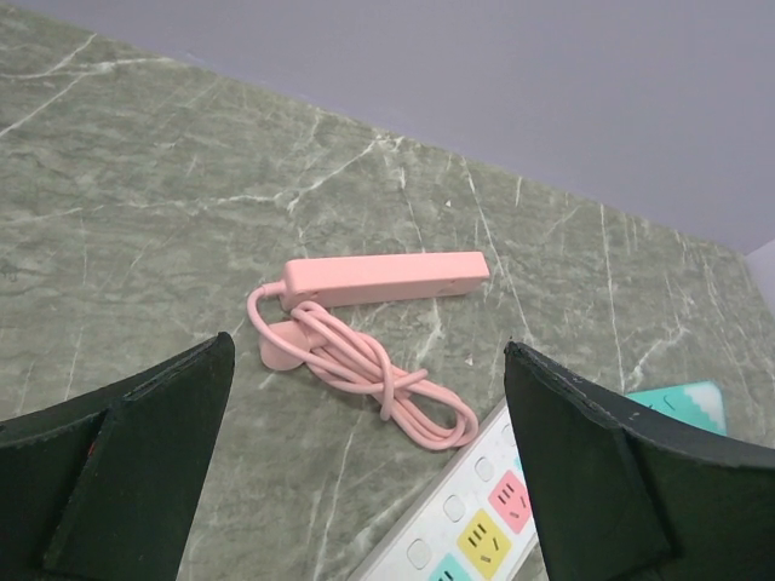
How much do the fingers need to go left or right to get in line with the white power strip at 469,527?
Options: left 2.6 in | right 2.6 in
right 2.6 in
